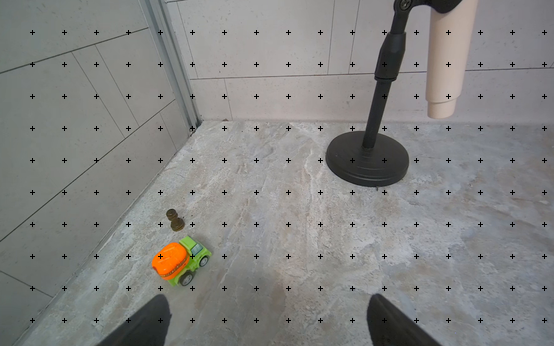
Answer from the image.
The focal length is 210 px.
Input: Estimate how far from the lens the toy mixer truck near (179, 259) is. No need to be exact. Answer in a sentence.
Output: The toy mixer truck near (179, 259) sits 19 cm from the camera.
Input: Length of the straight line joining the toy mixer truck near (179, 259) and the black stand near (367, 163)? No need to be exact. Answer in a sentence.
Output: Going straight from the toy mixer truck near (179, 259) to the black stand near (367, 163) covers 27 cm.
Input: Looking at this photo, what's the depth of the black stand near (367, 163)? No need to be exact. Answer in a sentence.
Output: From where the picture was taken, the black stand near (367, 163) is about 30 cm away.
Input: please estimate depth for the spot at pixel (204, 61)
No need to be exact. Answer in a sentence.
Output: The distance between the lens and the spot at pixel (204, 61) is 43 cm.
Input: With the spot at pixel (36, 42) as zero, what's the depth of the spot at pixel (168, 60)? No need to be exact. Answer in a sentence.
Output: Behind the spot at pixel (36, 42), at a greater camera distance, sits the spot at pixel (168, 60), by 19 cm.
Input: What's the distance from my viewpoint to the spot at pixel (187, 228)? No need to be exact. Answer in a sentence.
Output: The distance from the camera to the spot at pixel (187, 228) is 25 cm.
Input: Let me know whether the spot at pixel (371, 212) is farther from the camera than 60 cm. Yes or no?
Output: no
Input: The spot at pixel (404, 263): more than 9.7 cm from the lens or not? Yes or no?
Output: yes
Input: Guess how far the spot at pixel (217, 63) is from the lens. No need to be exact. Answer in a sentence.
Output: Seen from the camera, the spot at pixel (217, 63) lies at a depth of 43 cm.
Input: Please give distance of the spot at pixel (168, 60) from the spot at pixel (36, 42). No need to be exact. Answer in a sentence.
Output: In the real scene, the spot at pixel (168, 60) and the spot at pixel (36, 42) are separated by 21 cm, point to point.
